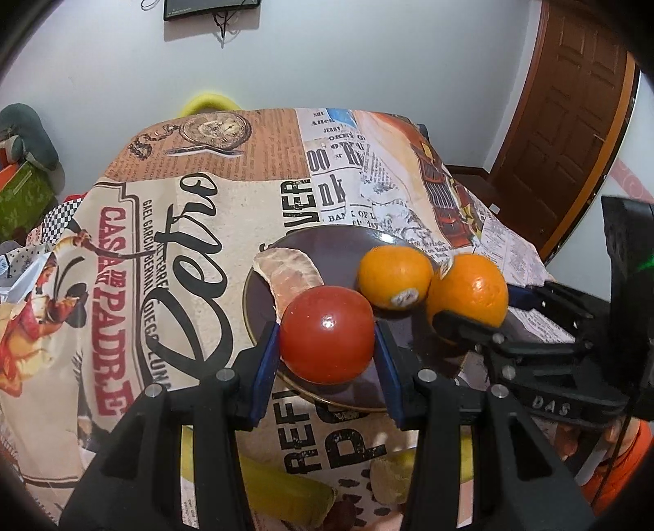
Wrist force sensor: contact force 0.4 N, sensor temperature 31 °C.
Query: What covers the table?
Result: A newspaper-print cloth
Query: I'm checking: the red tomato at x=327, y=333 further than 8.5 inches from the camera?
Result: No.
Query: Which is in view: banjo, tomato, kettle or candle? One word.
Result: Tomato
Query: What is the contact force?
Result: The contact force is 0.4 N.
Query: Tell me the distance between the camera and the newspaper-print cloth at x=184, y=245.
Result: ~8.7 inches.
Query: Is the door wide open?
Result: No, the door is closed.
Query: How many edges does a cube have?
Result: A cube has 12 edges.
